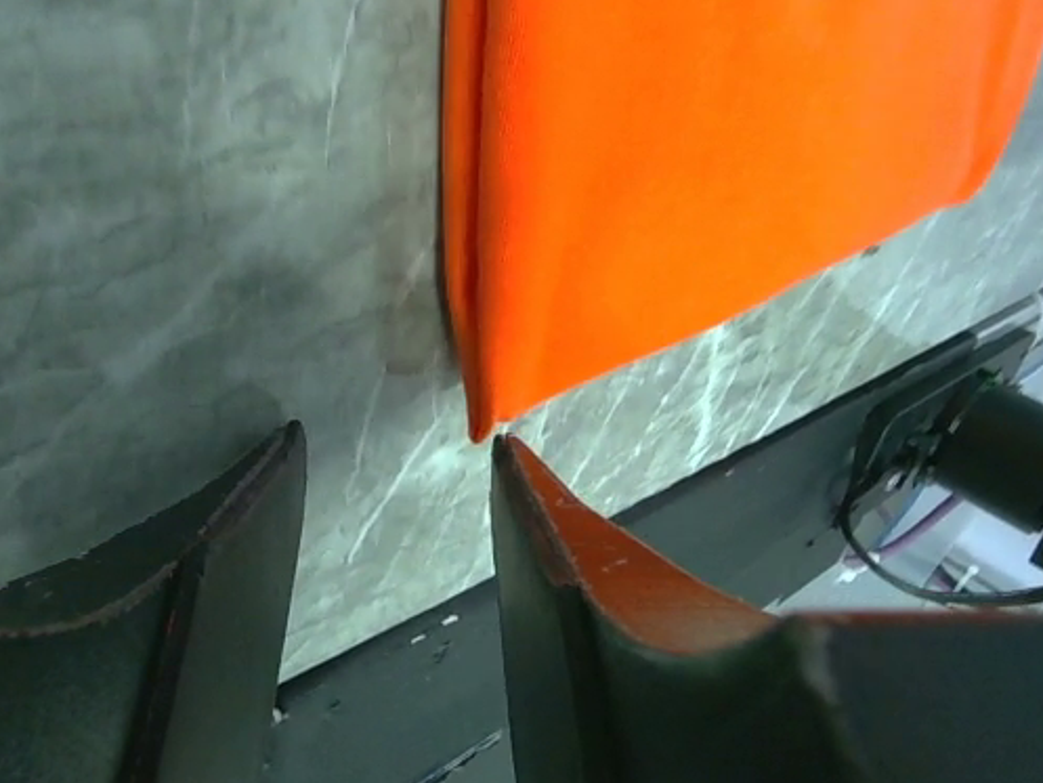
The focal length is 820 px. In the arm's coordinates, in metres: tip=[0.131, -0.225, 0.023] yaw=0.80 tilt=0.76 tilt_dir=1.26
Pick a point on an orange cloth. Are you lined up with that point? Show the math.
Orange cloth: at (737, 57)
Spot straight below the gripper: (350, 412)
Error right in the picture ≈ 0.092 m
Error up in the picture ≈ 0.056 m
Picture right, in the arm's axes = (cos(yaw), sin(yaw)) = (cos(0.80), sin(0.80)) = (0.697, 0.717)
Picture up, in the arm's axes = (-sin(yaw), cos(yaw)) = (-0.717, 0.697)
Move = error right × picture right + error up × picture up = 0.092 × (0.697, 0.717) + 0.056 × (-0.717, 0.697) = (0.024, 0.105) m
New position = tip + move = (0.131, -0.225) + (0.024, 0.105) = (0.155, -0.120) m
Length of the move = √(0.024² + 0.105²) = 0.108 m
Lined up (within 0.02 m)? 0.108 ≥ 0.02, so no
